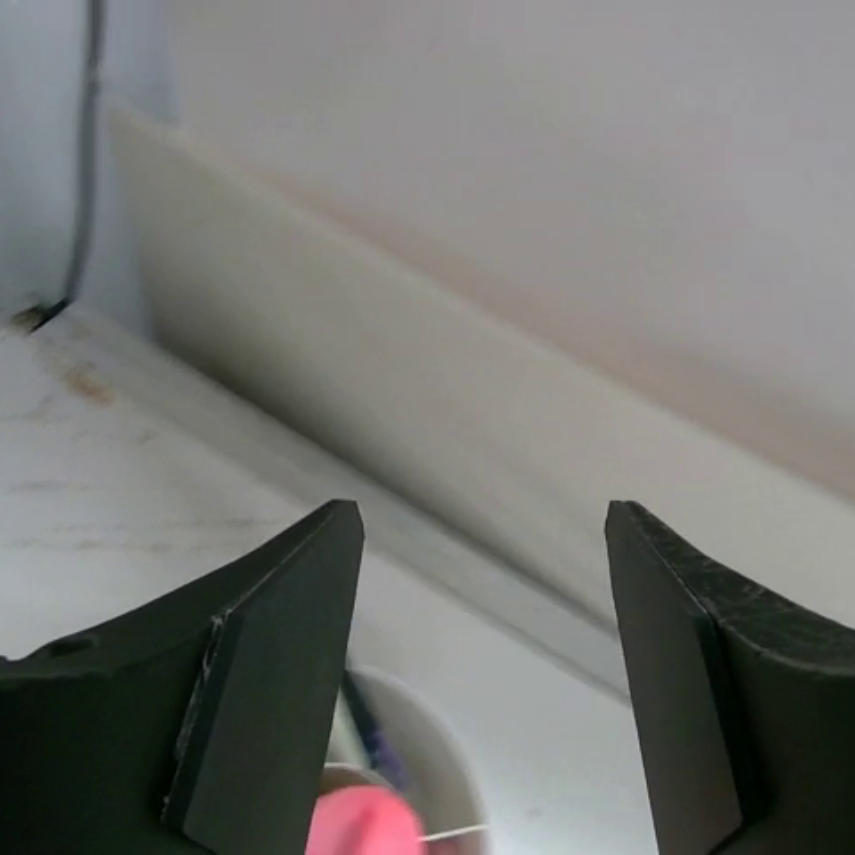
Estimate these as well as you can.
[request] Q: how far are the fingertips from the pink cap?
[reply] 0.126 m
